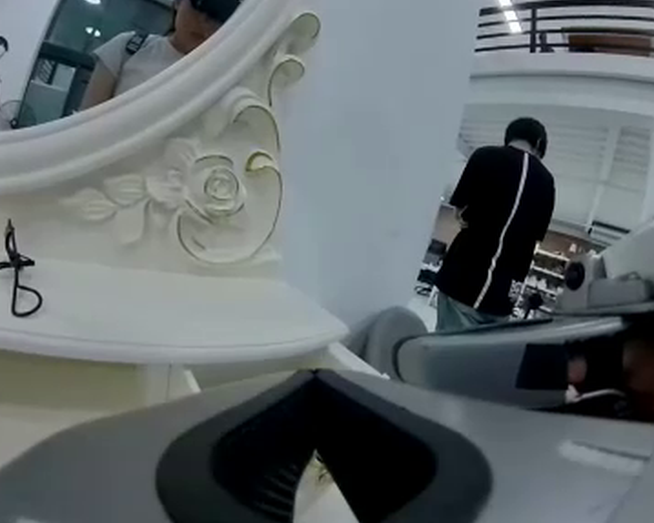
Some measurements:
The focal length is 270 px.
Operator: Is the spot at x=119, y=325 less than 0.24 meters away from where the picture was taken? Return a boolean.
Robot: true
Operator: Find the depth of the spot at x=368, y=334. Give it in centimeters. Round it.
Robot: 56 centimeters
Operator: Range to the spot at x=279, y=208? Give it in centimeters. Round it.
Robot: 31 centimeters
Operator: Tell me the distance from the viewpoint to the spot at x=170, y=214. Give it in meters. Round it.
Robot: 0.24 meters
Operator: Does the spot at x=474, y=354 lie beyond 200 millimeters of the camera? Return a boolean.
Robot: false
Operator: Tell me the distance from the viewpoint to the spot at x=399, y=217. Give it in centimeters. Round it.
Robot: 55 centimeters
